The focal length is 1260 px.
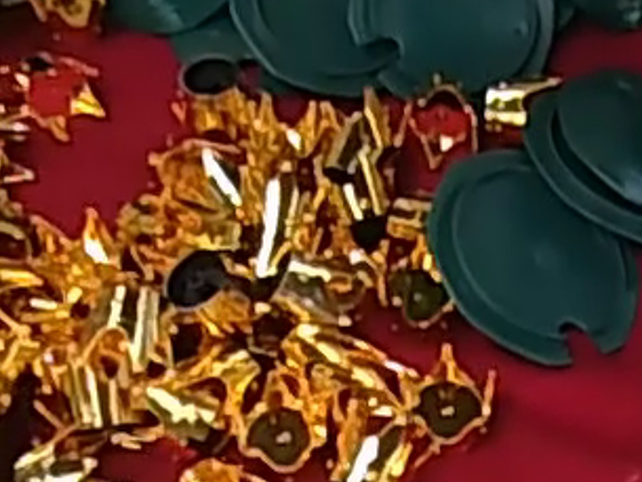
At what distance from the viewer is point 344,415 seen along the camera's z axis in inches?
14.53

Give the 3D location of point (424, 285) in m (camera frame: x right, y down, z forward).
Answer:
(0.033, 0.014, 0.402)

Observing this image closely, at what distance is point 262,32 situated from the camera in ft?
1.556

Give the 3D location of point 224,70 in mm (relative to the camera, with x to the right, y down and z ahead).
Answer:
(-33, -60, 453)

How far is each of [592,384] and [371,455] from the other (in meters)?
0.076

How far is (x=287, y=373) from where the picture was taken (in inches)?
15.04

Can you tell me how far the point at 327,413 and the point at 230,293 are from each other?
1.86 inches

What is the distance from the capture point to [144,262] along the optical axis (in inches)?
16.42

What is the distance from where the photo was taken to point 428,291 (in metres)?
0.401

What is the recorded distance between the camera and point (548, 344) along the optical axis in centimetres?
38.7

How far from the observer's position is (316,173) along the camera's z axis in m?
0.429

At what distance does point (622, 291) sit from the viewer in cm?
40.5

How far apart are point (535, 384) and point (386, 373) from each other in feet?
0.157

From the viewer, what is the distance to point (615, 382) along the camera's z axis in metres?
0.388

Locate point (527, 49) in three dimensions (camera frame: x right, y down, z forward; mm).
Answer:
(79, -73, 480)

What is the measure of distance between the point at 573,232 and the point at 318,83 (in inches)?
4.67
